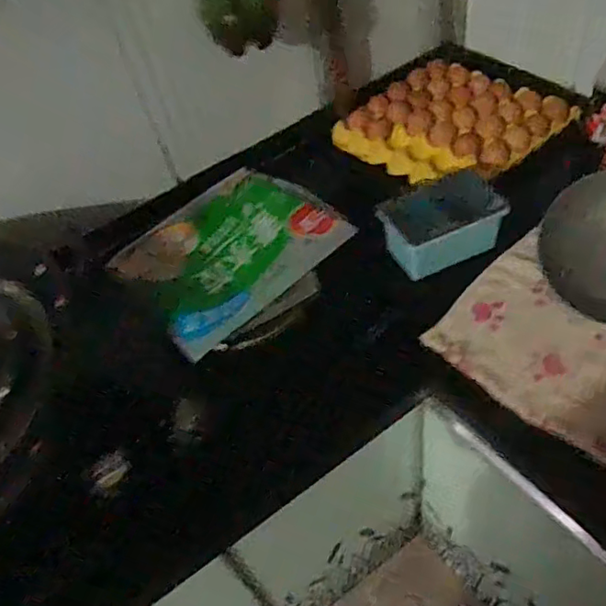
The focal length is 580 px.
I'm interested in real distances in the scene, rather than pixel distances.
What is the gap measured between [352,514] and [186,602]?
1.255ft

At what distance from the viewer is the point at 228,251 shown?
772 mm

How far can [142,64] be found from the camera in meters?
0.87

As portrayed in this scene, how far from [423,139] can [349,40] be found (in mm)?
243

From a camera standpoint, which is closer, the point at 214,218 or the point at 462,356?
the point at 462,356

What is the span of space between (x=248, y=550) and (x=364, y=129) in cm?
74.5

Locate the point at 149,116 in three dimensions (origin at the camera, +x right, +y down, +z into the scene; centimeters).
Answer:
(-24.3, -29.6, 91.0)

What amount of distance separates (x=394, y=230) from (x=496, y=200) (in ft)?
0.49

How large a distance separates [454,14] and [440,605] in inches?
46.77

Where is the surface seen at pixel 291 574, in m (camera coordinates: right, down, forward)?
(-0.020, 0.472, 1.000)

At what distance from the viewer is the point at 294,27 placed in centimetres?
96.3

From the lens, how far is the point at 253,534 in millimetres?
977

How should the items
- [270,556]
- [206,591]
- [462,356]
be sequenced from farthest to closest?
[206,591], [270,556], [462,356]

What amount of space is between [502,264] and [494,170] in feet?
0.53

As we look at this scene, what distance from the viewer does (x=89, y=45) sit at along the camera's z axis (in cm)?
79.3

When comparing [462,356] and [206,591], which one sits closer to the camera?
[462,356]

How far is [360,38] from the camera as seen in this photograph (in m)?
1.03

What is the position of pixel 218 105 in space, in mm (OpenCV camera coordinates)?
(-150, -353, 1027)

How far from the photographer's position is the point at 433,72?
107.7 cm

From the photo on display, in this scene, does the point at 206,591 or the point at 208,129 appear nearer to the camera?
the point at 208,129

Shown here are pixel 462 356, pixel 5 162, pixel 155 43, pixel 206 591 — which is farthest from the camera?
pixel 206 591

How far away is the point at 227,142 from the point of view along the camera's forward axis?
106.4 cm

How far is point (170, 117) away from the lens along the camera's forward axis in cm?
94.1
